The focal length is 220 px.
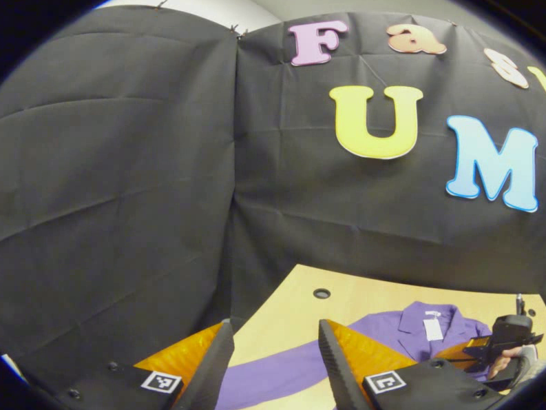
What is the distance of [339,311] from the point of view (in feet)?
1.866

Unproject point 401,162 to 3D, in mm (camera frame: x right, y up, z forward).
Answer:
(450, 182, 677)

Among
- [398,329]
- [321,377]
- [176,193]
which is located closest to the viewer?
[321,377]

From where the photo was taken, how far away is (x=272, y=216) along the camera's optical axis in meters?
1.009

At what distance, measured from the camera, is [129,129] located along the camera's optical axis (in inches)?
24.89

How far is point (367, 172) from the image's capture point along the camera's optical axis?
0.752 metres

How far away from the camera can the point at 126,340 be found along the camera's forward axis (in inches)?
22.64

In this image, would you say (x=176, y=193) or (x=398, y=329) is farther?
(x=176, y=193)

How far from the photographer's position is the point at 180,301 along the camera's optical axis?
2.899 ft

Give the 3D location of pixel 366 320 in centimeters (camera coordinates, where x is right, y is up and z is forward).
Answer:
(26.9, -36.6, 50.6)

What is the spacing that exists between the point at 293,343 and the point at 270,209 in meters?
0.671

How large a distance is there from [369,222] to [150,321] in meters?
1.019

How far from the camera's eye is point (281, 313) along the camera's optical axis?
57.6cm

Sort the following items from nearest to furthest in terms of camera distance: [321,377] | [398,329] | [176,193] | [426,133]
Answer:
[321,377] < [398,329] < [426,133] < [176,193]

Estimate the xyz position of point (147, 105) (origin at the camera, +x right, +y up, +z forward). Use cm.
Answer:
(-48.2, 45.4, 67.3)

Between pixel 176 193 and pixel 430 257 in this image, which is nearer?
pixel 430 257

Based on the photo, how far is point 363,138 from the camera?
0.747m

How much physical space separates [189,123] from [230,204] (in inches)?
20.47

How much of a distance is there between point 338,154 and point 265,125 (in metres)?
0.385

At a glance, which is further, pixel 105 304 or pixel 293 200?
pixel 293 200

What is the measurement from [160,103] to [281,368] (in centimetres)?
107.2

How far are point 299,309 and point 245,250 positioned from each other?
59.6 cm

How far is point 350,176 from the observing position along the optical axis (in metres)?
0.791
